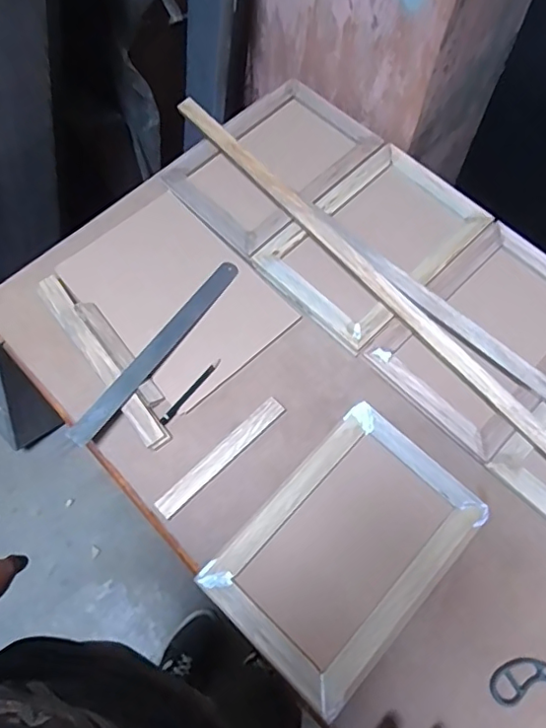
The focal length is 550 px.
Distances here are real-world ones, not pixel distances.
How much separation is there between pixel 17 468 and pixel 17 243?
0.779 metres

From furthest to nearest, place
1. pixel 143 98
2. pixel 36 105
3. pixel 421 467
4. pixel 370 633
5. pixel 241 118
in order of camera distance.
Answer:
1. pixel 143 98
2. pixel 241 118
3. pixel 36 105
4. pixel 421 467
5. pixel 370 633

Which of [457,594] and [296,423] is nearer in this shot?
[457,594]

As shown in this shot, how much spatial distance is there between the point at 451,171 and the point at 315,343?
20.78 inches

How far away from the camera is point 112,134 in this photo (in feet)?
3.549

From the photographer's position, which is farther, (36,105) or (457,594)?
(36,105)

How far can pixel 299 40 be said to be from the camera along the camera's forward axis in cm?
91.6

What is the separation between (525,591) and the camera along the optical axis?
2.072 ft

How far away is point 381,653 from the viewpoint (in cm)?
60.0

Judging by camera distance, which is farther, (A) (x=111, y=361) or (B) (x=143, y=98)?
(B) (x=143, y=98)

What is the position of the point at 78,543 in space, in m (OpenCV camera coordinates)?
(-0.491, 0.452, 1.386)

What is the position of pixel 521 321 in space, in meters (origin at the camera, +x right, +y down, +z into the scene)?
(0.347, -0.060, 0.766)

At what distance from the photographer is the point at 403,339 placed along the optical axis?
73.8cm

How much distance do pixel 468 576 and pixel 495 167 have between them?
72.2 cm

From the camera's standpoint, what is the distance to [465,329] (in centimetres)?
72.7

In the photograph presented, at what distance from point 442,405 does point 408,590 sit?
0.749 ft

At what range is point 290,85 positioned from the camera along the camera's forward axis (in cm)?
93.8

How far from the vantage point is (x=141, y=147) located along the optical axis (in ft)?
3.741

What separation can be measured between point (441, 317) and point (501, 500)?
243mm

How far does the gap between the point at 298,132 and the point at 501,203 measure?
41.0 centimetres

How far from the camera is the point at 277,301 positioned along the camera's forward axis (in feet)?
2.556

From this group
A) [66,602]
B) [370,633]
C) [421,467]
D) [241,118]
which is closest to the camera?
[370,633]

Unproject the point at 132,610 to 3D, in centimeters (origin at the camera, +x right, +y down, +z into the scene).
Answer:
(-34.2, 60.0, 133.8)
